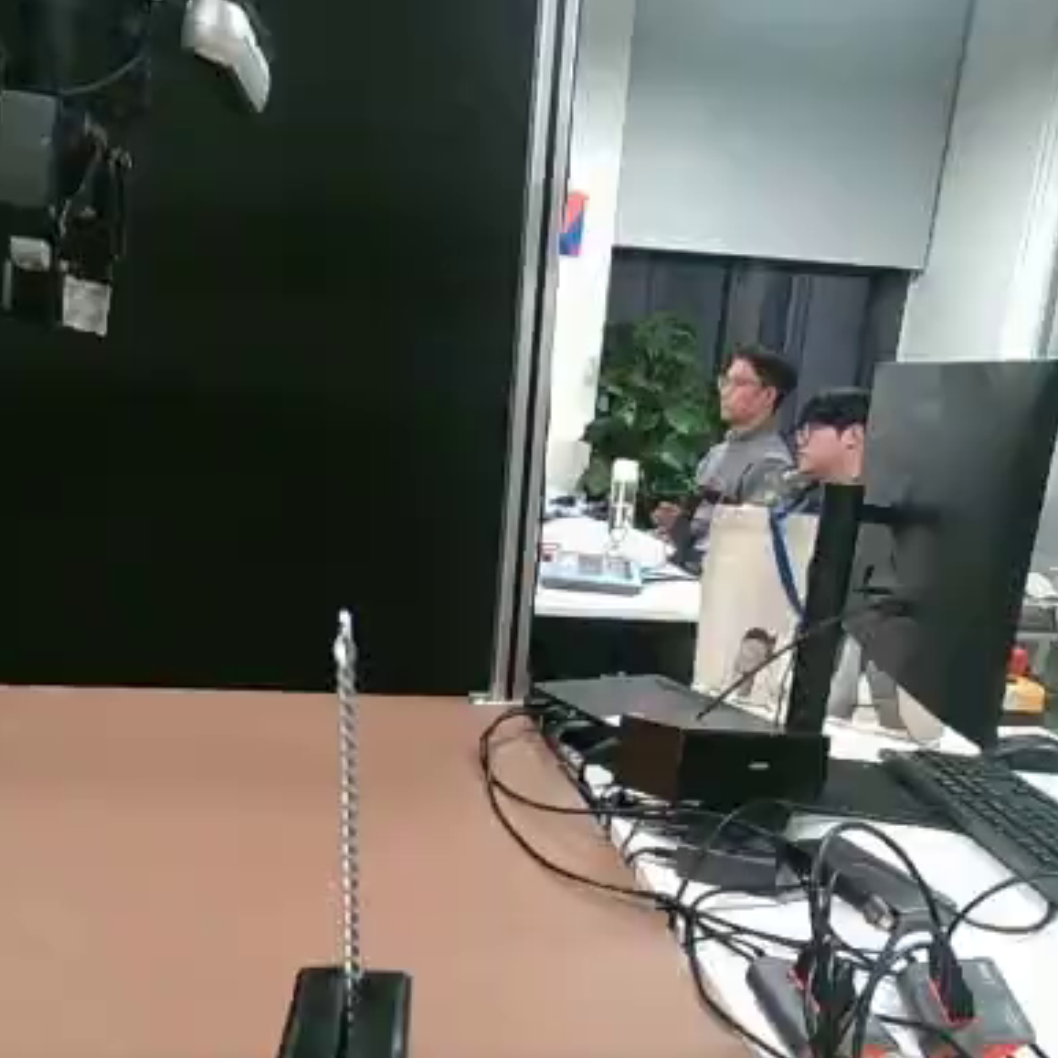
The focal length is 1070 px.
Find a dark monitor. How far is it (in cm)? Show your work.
Position in the image: (957, 437)
Edges: (907, 693), (975, 362)
Size in the image = √((975 − 907)² + (693 − 362)²) = 338 px
True size ≈ 31.2 cm
Distance from the camera = focal length × true size ÷ size in the image = 1070 × 31.2 ÷ 338 = 98.8 cm
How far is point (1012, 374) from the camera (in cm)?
87.7
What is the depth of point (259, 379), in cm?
125.0
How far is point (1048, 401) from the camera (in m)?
0.823
